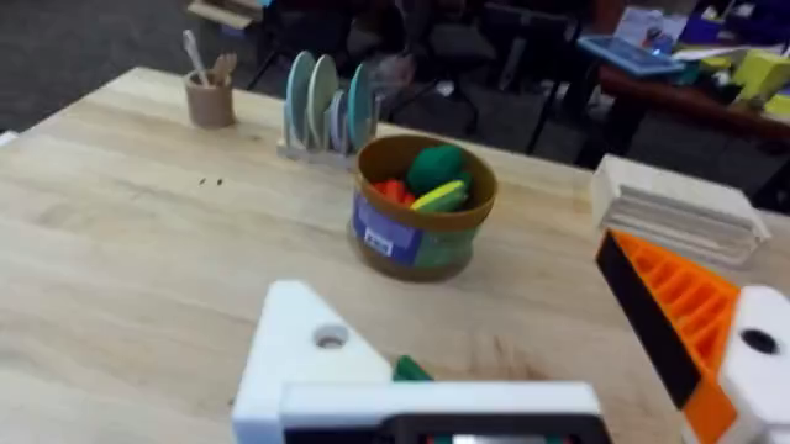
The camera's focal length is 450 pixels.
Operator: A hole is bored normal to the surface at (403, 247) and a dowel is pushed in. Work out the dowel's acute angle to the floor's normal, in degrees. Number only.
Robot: 86
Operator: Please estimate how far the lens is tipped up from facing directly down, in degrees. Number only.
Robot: 51
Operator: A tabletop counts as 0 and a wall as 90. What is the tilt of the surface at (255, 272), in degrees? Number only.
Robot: 0
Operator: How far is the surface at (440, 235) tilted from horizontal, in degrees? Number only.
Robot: 84
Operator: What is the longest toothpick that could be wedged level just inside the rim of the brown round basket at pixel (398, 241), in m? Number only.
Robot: 0.132
